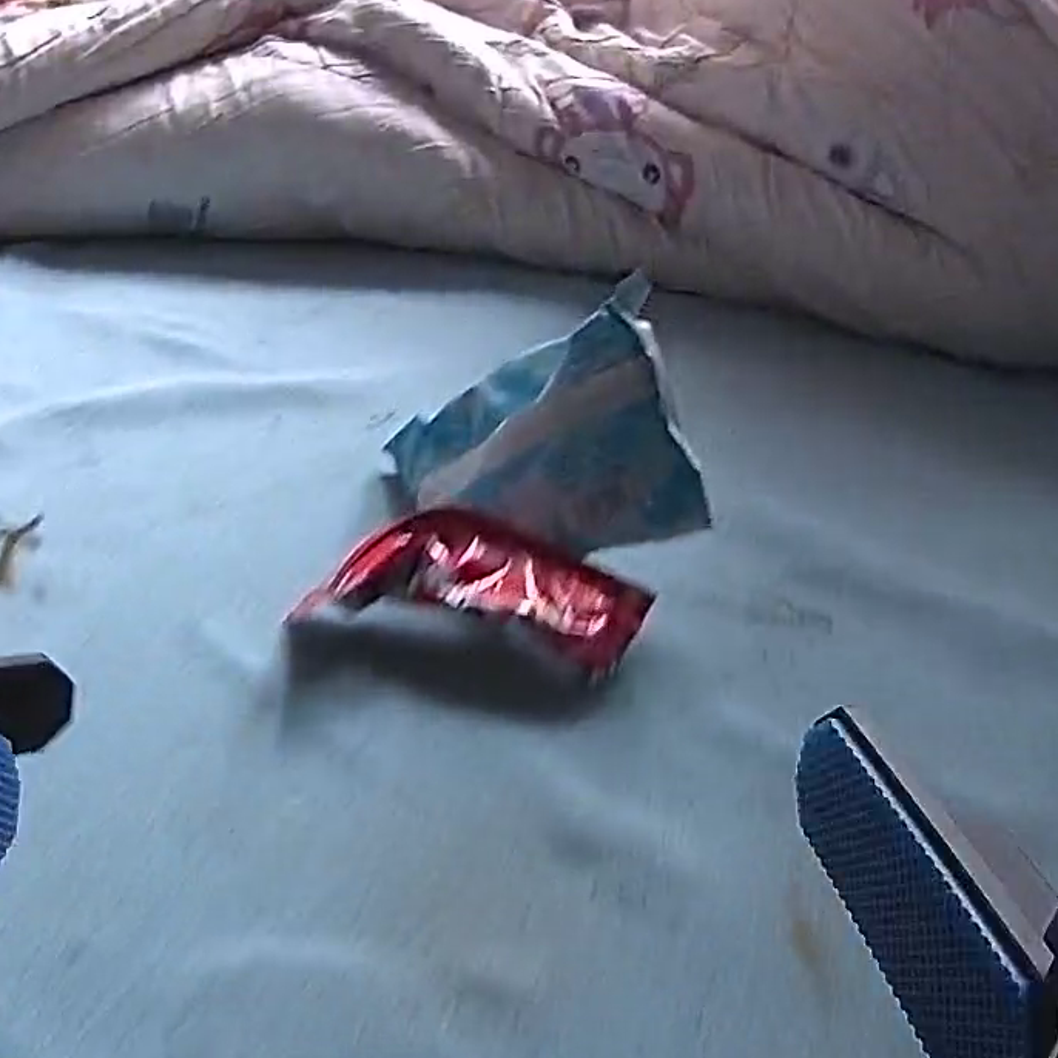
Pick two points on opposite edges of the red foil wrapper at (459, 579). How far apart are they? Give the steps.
Actual size ~ 9.0 cm
Endpoints: (345, 557), (645, 615)
Size in pixels = sqrt((645 - 345)**2 + (615 - 557)**2) = 306 px
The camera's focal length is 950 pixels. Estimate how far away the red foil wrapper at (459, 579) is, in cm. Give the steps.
Depth = focal length * actual size / size in pixels = 950 * 9.0 / 306 = 27.9 cm
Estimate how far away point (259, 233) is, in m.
0.624
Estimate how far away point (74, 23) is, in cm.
59.6
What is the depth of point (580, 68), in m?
0.578
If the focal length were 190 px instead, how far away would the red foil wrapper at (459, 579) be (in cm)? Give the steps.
Depth = focal length * actual size / size in pixels = 190 * 9.0 / 306 = 5.6 cm
